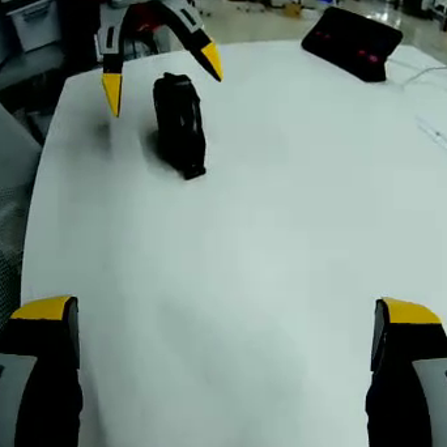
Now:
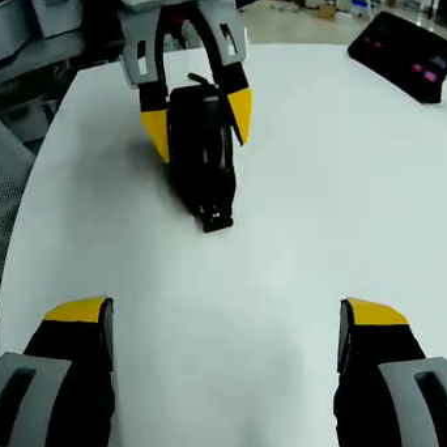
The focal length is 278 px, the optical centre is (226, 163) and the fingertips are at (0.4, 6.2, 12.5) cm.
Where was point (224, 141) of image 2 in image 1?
[195, 113]
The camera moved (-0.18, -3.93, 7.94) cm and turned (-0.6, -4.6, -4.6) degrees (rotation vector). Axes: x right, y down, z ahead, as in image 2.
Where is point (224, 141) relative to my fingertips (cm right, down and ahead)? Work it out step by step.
In image 1: (195, 113)
Lens distortion: small
Without the rotation = (195, 113) rotated by (0.6, 4.6, 4.6) degrees = (222, 109)
Disparity in y = 109 - 141 = -32 px
Pixels from centre = 109 - 163 = -54 px
Depth = (focal length × move down - pixels from centre × move ahead) / disparity = (278 × (-3.93) - (-54) × 7.94) / (-32) = (-1092.54 - (-428.76)) / (-32) = -663.78 / (-32) = 20.7 cm
Right of the camera = (x - centre x) × depth / focal length = (224 - 226) × 20.7 / 278 = -0.1 cm
Down from the camera = (y - centre y) × depth / focal length = (141 - 163) × 20.7 / 278 = -1.6 cm
From the fingertips = (right, down, depth) - fingertips = (-0.1, -1.6, 20.7) - (0.4, 6.2, 12.5) = (-0.5, -7.8, 8.2) cm
Would closing now pinch that exact spot? no
